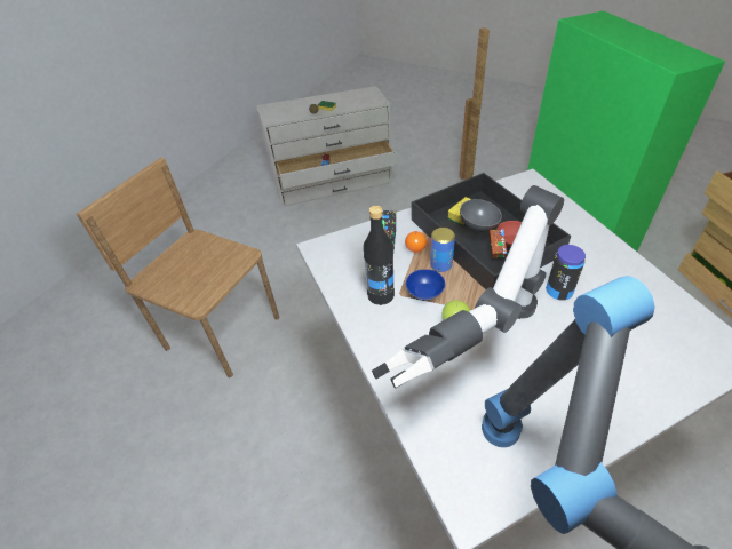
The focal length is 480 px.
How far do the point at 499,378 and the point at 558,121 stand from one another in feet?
6.188

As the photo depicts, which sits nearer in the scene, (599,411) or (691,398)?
(599,411)

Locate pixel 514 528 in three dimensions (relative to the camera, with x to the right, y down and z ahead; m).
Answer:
(0.559, 0.956, 1.749)

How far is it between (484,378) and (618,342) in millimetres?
612

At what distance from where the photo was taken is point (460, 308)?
120.4cm

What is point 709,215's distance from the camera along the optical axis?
223.3 cm

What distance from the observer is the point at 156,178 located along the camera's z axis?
210.4 cm

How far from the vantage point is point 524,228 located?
97.3 cm

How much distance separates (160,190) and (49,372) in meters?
1.062

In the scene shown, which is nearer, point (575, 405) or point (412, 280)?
point (575, 405)

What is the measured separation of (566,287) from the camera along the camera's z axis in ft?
4.079

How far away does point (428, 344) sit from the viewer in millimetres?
849

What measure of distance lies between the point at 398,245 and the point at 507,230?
0.348 meters

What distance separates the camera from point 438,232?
133.3 cm

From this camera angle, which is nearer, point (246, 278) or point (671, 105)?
point (671, 105)

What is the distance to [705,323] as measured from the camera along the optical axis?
3.927ft

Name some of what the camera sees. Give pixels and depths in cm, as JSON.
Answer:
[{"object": "bottle", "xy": [379, 261], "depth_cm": 120.3}, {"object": "bowl", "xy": [479, 215], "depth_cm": 147.8}, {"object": "jar", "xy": [565, 272], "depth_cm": 120.9}]

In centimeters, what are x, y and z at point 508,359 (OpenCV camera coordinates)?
(35.8, 21.3, 116.6)
